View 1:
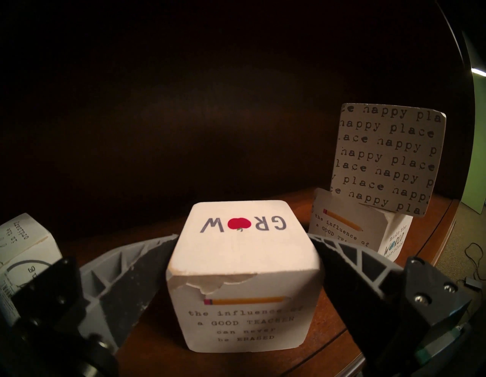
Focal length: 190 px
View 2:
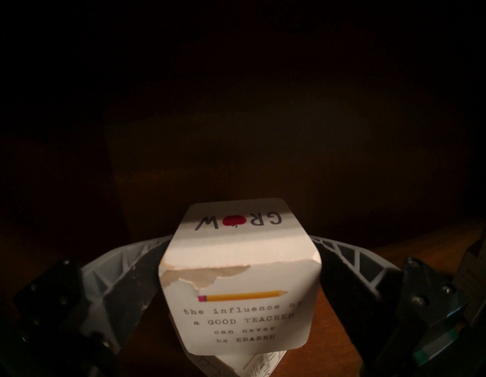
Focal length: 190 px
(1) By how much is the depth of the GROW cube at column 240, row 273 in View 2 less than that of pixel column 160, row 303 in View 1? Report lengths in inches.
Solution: 2.4 in
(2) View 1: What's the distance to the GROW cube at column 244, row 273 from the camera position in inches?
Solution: 3.0 in
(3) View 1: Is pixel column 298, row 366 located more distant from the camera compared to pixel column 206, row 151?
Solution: no
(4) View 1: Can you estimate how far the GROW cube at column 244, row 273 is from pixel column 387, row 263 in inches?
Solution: 2.3 in
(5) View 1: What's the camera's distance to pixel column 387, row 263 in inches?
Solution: 2.5 in
